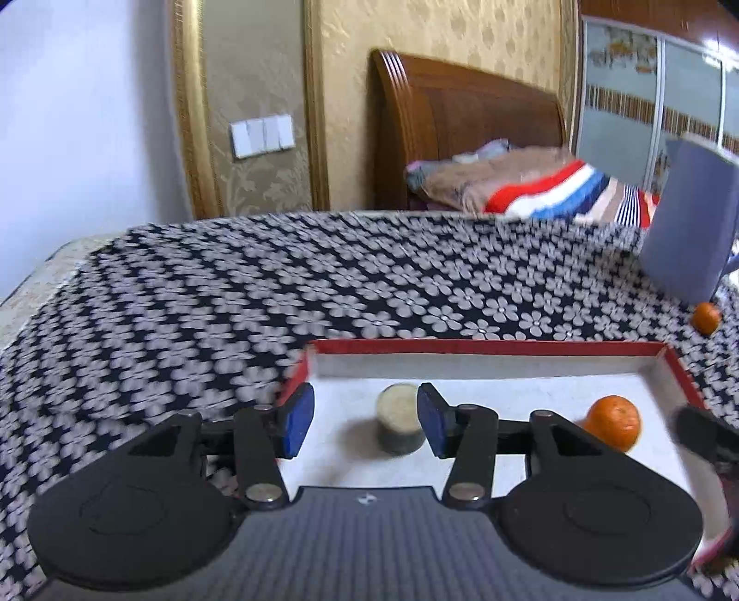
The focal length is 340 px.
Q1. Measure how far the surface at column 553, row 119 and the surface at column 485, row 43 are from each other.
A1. 91.4 centimetres

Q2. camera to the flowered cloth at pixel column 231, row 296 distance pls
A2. 35.2 centimetres

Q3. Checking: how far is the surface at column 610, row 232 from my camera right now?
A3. 50.5 centimetres

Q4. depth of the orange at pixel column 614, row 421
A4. 17.3 centimetres

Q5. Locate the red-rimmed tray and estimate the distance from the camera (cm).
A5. column 485, row 347, 23.6 centimetres

